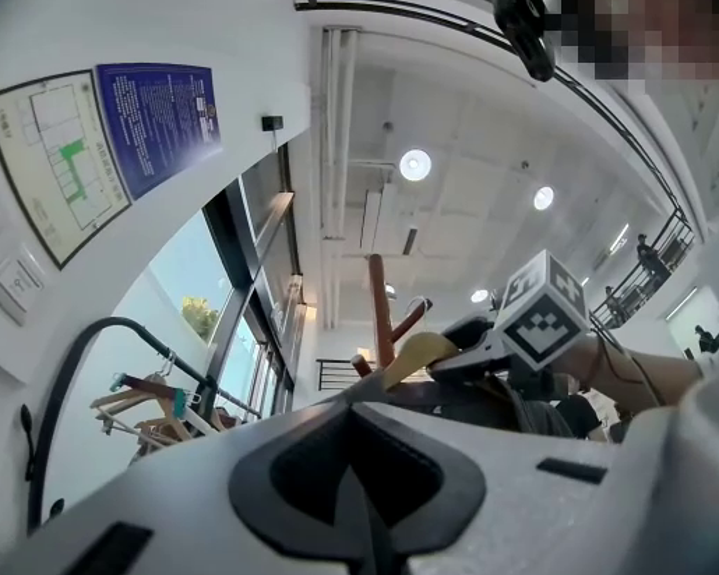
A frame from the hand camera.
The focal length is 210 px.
Input: the depth at point (305, 270), in meters? Just the number.
Output: 4.13
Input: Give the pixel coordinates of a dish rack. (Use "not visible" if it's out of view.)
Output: not visible
Input: Point to a rack. (Use "not visible" if it's out of view.)
Output: (380, 310)
Input: In this picture, how far from the camera is the can at (394, 146), in meters? Just the number. (Use "not visible" if it's out of view.)
Output: not visible
